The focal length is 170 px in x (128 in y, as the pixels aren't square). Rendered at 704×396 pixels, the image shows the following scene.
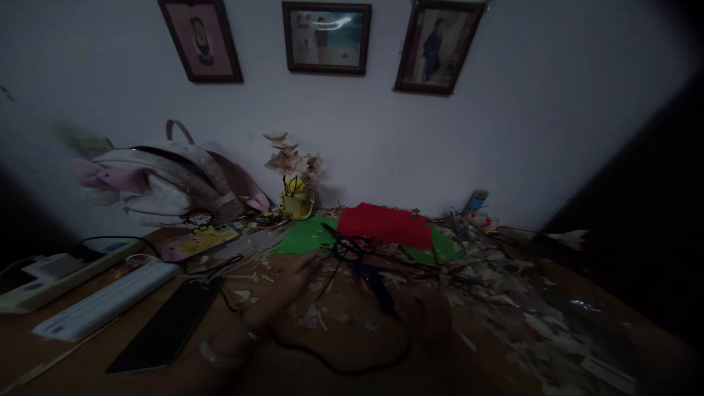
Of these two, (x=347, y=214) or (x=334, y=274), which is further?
(x=347, y=214)

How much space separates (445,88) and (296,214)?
64.5 centimetres

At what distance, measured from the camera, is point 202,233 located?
47.2cm

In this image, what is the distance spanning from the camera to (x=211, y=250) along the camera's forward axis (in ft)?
1.423

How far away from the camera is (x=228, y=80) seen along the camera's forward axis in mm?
477

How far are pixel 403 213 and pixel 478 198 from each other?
270mm

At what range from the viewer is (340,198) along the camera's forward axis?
0.679 meters

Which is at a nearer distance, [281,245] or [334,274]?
[334,274]

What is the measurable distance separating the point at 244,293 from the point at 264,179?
18.54 inches

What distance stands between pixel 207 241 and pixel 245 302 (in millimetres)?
246

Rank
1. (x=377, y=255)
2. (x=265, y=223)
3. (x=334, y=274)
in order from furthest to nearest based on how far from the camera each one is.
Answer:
1. (x=265, y=223)
2. (x=377, y=255)
3. (x=334, y=274)

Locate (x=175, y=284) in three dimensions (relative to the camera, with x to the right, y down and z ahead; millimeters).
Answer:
(-351, 234, 343)

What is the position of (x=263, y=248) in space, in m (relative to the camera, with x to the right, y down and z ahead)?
(-0.237, 0.187, 0.462)

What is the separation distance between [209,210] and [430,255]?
624mm

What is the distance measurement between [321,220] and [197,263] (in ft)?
1.108

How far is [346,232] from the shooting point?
1.761 feet

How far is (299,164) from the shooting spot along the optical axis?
36.0cm

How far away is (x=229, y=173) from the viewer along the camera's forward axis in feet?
1.971

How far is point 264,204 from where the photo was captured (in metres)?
0.668

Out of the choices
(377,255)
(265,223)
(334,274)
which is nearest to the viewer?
(334,274)

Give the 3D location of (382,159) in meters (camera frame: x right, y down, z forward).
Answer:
(0.114, -0.176, 0.631)

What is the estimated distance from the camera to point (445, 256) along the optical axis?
466 mm

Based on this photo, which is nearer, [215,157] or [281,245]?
[281,245]
